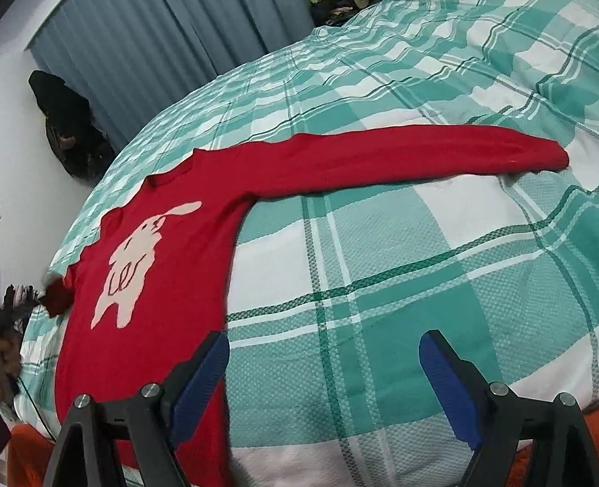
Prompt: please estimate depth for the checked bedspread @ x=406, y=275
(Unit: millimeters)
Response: 166 millimeters

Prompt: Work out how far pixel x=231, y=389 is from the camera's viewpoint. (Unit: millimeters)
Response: 160 millimeters

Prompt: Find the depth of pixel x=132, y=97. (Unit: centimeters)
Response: 193.7 centimeters

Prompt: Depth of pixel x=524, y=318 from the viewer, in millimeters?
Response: 114 millimeters

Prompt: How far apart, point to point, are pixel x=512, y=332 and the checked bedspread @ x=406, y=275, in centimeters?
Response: 8.0 centimeters

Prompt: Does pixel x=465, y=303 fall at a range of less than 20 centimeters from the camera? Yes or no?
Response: Yes

